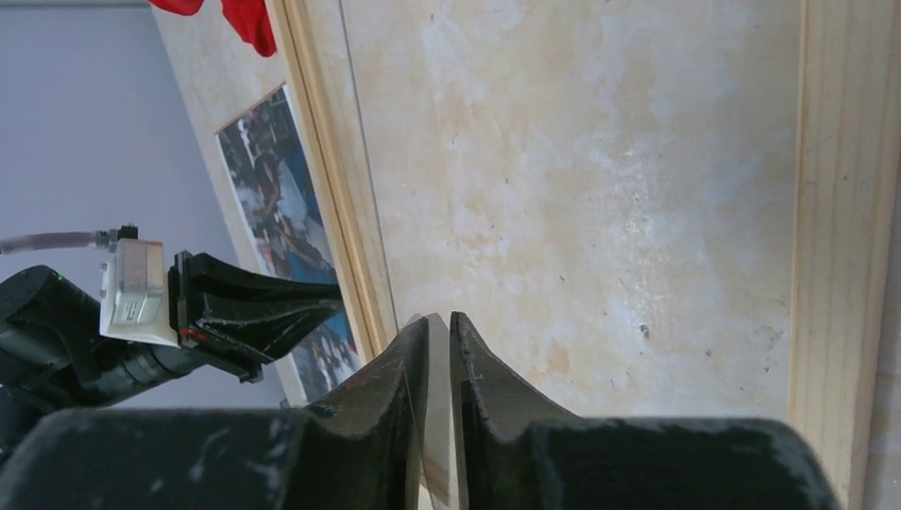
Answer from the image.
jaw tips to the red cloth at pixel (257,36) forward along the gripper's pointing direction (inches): 12
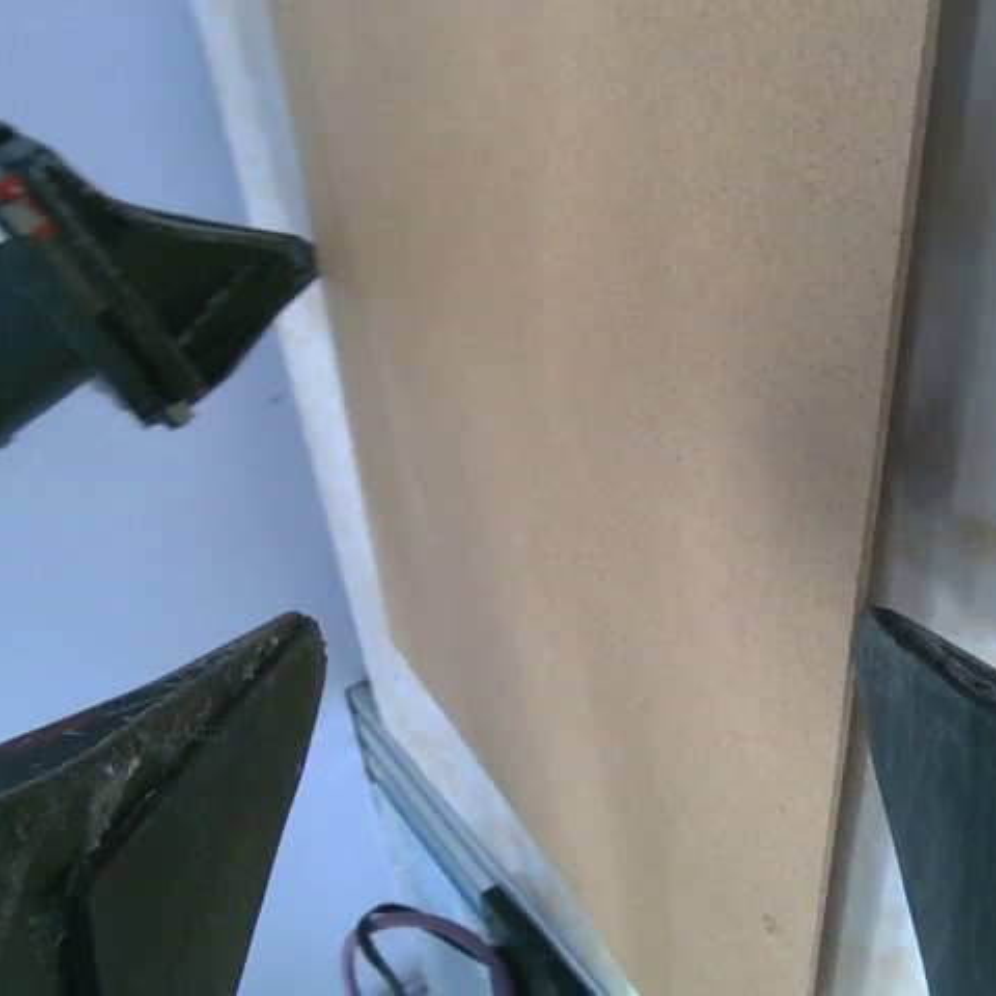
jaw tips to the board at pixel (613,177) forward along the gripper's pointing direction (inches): 4
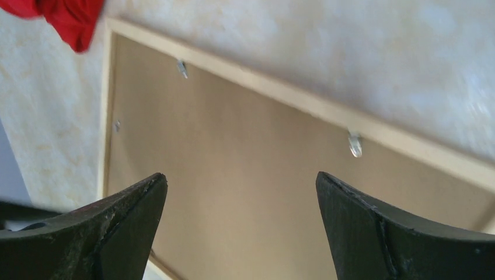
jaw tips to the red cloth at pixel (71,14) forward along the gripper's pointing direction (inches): 10
